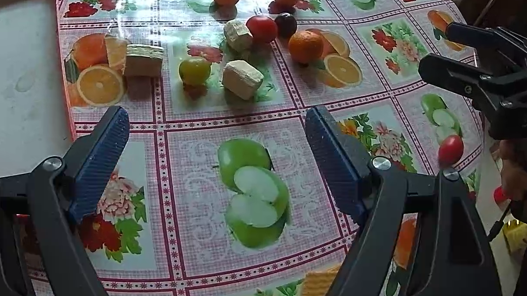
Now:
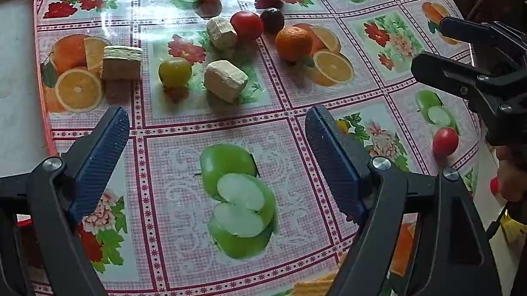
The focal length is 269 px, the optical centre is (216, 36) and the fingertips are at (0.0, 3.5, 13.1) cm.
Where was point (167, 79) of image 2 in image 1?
[187, 77]
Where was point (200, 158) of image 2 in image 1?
[218, 151]
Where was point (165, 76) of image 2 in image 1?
[186, 74]
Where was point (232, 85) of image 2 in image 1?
[249, 83]
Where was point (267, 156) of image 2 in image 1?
[281, 151]
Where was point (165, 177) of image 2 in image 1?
[184, 169]
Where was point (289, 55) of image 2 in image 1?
[301, 58]
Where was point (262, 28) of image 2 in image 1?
[276, 32]
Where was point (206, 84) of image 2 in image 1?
[224, 82]
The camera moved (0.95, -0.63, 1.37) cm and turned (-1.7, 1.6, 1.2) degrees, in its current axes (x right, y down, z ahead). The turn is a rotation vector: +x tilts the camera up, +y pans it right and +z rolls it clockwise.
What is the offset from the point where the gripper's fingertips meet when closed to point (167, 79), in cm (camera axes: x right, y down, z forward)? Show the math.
In image 1: (187, 77)
Lens distortion: too large to triangulate
Depth by eye ≈ 21.0 cm
Right of the camera = (x − centre x) × depth ÷ focal length = (167 − 216) × 21.0 ÷ 269 = -3.8 cm
Down from the camera = (y − centre y) × depth ÷ focal length = (79 − 36) × 21.0 ÷ 269 = 3.4 cm
Offset = (right, down, depth) − fingertips = (-3.8, 3.4, 21.0) − (0.0, 3.5, 13.1) = (-3.8, -0.1, 7.9) cm
Between the fingers? no
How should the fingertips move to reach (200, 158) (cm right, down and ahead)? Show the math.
In image 1: (218, 151)
Lens distortion: too large to triangulate
Depth by eye ≈ 18.1 cm
Right of the camera ≈ -1.1 cm
Down from the camera ≈ 8.8 cm
Offset = (right, down, depth) − fingertips = (-1.1, 8.8, 18.1) − (0.0, 3.5, 13.1) = (-1.1, 5.3, 5.0) cm
Between the fingers? no
